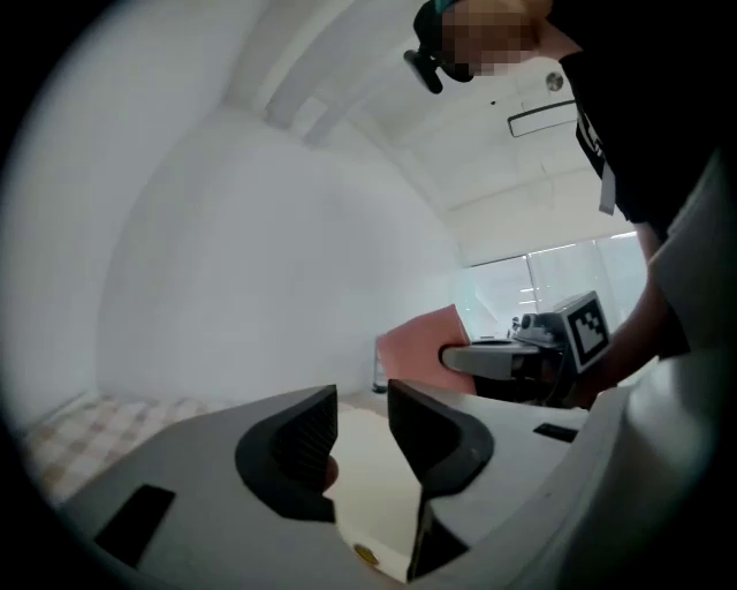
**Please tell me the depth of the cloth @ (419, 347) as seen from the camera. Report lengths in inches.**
Roughly 8.2in.

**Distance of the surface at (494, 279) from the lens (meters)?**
Roughly 2.642m.

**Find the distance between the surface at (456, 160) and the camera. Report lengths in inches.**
Roughly 64.9in.

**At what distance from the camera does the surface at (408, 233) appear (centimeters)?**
Roughly 127.4cm.

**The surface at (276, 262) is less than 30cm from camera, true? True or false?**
False.

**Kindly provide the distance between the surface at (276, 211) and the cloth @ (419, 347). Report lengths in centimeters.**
Roughly 68.6cm.

